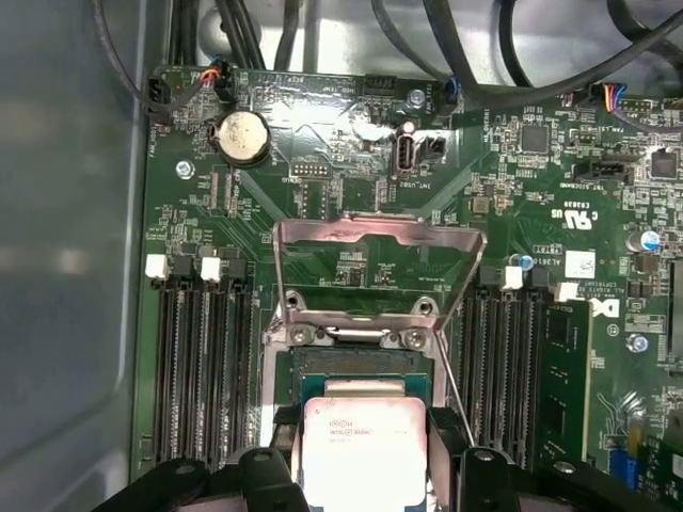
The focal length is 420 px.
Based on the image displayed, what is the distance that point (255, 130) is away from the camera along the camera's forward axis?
0.170m

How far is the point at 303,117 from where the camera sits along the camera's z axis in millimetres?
177

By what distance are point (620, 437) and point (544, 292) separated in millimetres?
75

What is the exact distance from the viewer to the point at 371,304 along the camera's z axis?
0.177 metres

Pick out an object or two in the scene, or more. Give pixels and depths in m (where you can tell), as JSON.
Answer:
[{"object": "cpu", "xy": [363, 453], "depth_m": 0.141}, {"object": "green motherboard", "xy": [321, 172], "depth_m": 0.177}, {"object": "green memory stick", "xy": [566, 373], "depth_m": 0.157}, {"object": "raised metal load plate", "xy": [370, 228]}]

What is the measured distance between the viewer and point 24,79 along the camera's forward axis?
105 millimetres

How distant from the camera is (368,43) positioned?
192 millimetres

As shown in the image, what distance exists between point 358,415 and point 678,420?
120 mm

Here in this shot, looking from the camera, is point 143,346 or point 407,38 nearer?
point 143,346

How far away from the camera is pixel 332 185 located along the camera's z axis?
0.177 m

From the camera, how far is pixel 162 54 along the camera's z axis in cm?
18.3

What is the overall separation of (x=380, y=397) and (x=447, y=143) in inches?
4.24

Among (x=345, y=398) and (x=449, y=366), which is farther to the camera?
(x=449, y=366)

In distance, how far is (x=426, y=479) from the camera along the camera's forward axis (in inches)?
5.63

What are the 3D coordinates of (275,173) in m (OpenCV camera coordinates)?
(-0.027, -0.037, 0.176)

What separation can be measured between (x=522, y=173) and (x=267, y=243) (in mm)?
113

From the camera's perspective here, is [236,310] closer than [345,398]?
No

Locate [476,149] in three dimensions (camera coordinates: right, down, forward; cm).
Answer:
(5.8, -4.8, 18.0)
